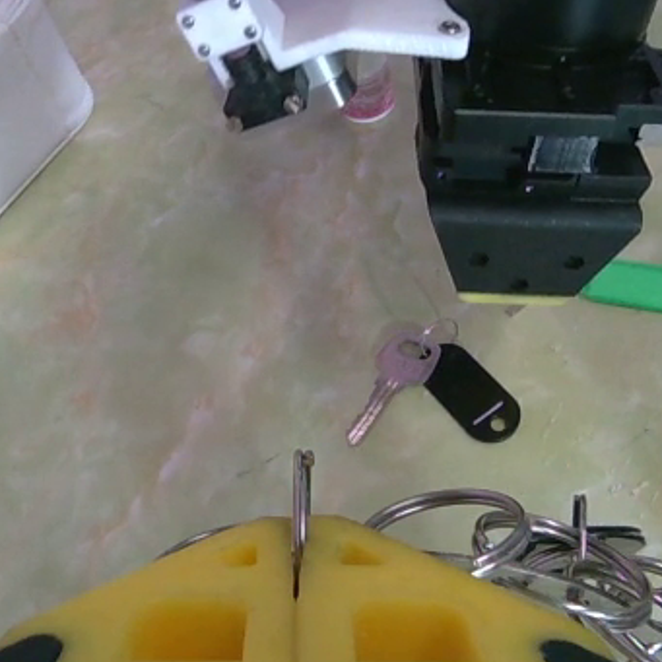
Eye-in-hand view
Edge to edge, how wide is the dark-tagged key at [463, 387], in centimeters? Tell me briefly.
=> A grasp on the dark-tagged key at [463, 387] requires a jaw opening of about 2.1 cm.
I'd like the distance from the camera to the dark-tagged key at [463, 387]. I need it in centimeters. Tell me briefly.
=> The distance between the lens and the dark-tagged key at [463, 387] is 29.4 cm.
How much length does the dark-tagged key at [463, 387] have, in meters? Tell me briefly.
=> The actual length of the dark-tagged key at [463, 387] is close to 0.041 m.
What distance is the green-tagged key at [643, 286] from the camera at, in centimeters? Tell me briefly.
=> The estimated depth of the green-tagged key at [643, 286] from the camera is 30.2 cm.
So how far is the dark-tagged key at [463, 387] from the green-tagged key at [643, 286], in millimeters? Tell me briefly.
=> The distance from the dark-tagged key at [463, 387] to the green-tagged key at [643, 286] is 84 mm.
